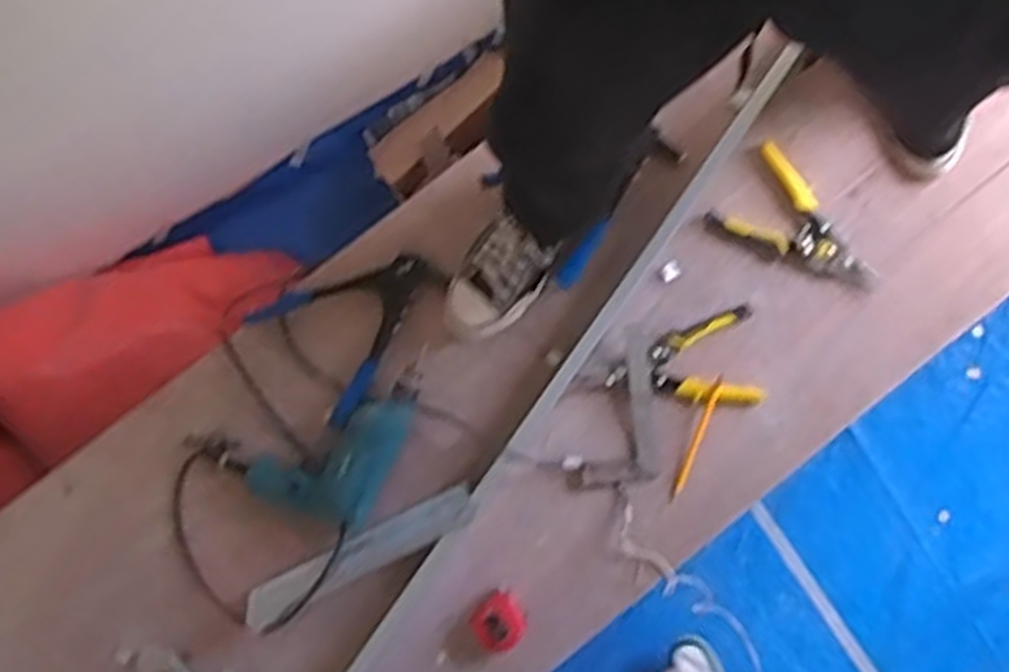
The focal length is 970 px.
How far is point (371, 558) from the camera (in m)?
1.210
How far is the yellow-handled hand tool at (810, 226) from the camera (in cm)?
131.3
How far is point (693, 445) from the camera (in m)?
1.251
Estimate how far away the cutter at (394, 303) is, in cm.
128.6
